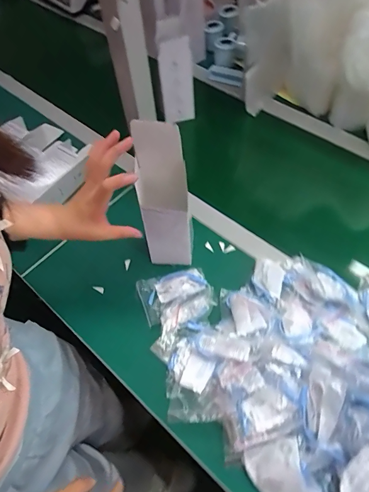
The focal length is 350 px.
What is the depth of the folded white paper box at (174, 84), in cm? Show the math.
Edge pixels: (173, 38), (182, 121)
Actual span ~ 18.1 cm
Apparent span = sqrt((182 - 173)**2 + (121 - 38)**2) = 83 px
Distance from the camera = focal length * actual span / apparent span = 350 * 18.1 / 83 = 76.3 cm
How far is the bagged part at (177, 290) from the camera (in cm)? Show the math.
Edge pixels: (142, 306), (208, 282)
Actual span ~ 11.6 cm
Apparent span = sqrt((208 - 142)**2 + (306 - 282)**2) = 70 px
Distance from the camera = focal length * actual span / apparent span = 350 * 11.6 / 70 = 58.0 cm
